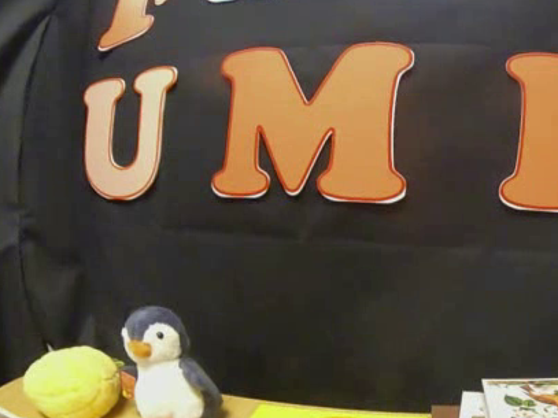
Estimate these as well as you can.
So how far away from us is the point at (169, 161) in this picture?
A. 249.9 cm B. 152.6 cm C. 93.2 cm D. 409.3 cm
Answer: C
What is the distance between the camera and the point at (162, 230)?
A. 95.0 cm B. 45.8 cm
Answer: A
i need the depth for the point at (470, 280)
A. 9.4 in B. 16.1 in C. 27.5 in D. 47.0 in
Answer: C
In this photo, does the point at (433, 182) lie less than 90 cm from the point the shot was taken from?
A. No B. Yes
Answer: B
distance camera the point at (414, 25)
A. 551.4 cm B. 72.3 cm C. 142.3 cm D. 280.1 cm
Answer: B
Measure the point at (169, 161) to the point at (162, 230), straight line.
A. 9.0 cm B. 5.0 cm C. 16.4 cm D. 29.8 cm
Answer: C
